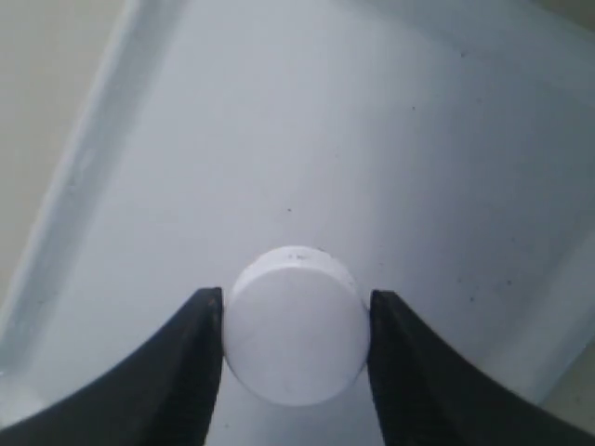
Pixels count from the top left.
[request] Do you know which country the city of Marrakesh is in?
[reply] Marrakesh is in Morocco.
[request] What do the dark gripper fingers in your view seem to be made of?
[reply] They seem to be made of black plastic or rubber.
[request] From where the camera is, is the small round white plastic cap @ (x=296, y=325) the more distant one compared to pixel (x=586, y=82)? Answer in JSON.
[reply] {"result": false}
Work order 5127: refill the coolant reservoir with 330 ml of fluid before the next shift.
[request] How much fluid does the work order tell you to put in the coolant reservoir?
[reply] 330 ml
[request] Quick one: depth of the shallow white rectangular plastic tray @ (x=278, y=122) in metres? Answer in JSON.
[reply] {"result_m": 0.162}
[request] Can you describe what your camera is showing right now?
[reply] Two black gripper fingers are on either side of a round white object above a shallow, pale tray with small dark specks, resting on a beige surface.
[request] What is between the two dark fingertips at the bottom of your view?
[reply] It is a round white object that looks like a cap or lid.
